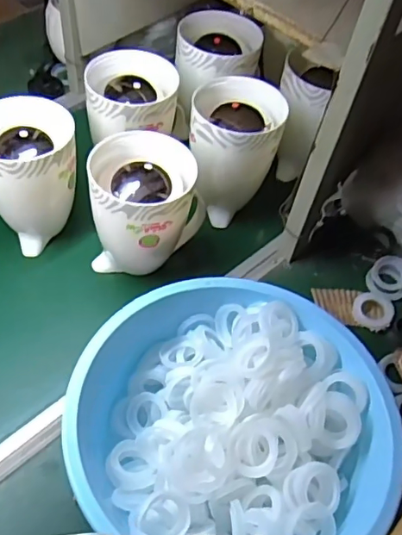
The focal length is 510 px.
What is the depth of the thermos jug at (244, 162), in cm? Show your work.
Opposite edges: (250, 77), (212, 227)
Actual size ~ 26.2 cm
Size in pixels = sqrt((250 - 212)**2 + (227 - 77)**2) = 155 px
Distance from the camera = focal length * actual size / size in pixels = 510 * 26.2 / 155 = 86.2 cm
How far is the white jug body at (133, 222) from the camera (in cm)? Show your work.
Opposite edges: (143, 130), (143, 275)
Actual size ~ 22.3 cm
Size in pixels = 275 - 130 = 145 px
Distance from the camera = focal length * actual size / size in pixels = 510 * 22.3 / 145 = 78.4 cm
